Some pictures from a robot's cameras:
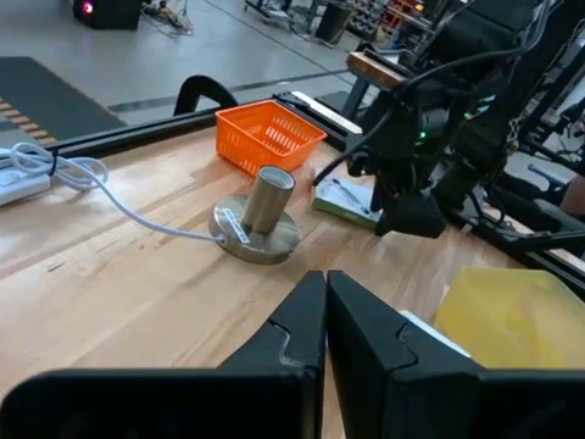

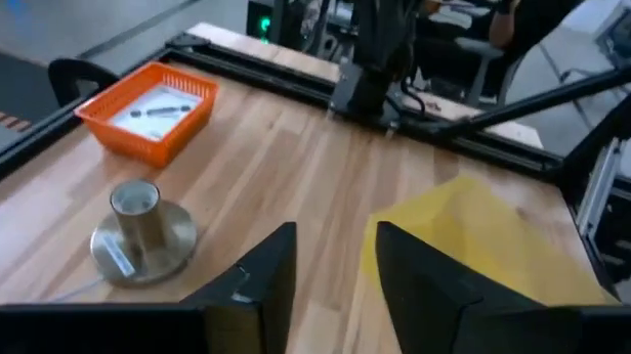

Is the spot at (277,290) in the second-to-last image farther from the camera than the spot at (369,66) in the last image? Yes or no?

no

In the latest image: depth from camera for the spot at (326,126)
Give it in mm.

563 mm

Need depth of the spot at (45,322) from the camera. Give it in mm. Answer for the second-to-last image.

281 mm

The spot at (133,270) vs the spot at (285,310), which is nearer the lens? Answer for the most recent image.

the spot at (285,310)

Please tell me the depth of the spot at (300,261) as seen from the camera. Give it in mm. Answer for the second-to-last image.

445 mm

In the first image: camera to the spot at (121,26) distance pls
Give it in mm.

3325 mm

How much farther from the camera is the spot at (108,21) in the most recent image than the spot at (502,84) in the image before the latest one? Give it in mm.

2104 mm

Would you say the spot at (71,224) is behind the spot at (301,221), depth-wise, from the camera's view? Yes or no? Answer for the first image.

no

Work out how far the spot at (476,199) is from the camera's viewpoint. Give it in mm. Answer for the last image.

441 mm

